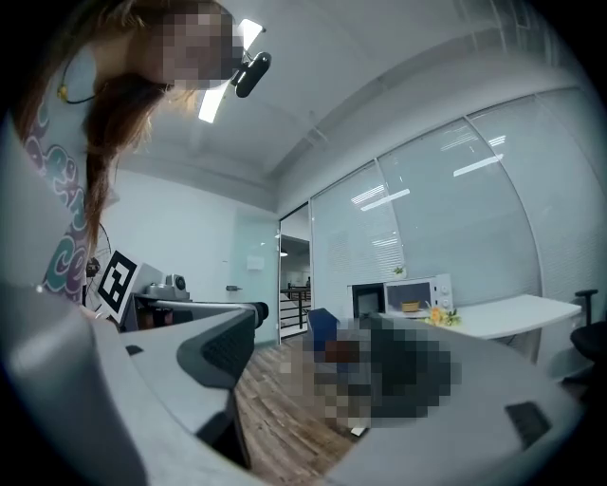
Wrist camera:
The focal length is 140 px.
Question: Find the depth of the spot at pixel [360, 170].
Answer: 152 cm.

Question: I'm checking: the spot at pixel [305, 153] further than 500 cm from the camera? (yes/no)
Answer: No.

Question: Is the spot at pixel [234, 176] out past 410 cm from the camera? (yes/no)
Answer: No.

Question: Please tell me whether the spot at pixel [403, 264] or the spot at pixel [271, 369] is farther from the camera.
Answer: The spot at pixel [271, 369].

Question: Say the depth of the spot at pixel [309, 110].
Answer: 162 cm.

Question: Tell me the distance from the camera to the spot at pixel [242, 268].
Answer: 208 cm.

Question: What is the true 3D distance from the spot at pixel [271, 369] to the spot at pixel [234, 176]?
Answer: 312 cm.

